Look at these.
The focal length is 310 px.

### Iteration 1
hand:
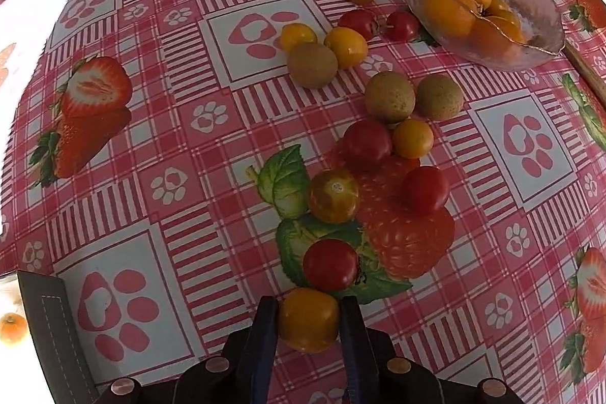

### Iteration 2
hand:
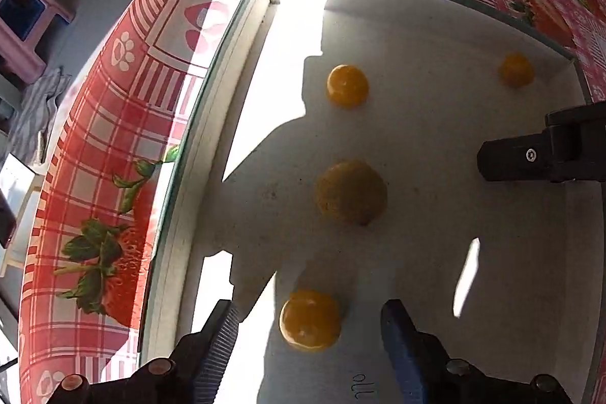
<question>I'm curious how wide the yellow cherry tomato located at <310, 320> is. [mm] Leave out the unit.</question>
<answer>24</answer>
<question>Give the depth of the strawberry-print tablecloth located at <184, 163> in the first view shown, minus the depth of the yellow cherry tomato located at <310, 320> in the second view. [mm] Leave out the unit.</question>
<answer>31</answer>
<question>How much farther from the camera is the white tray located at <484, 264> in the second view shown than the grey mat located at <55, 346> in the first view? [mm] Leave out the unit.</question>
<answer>37</answer>
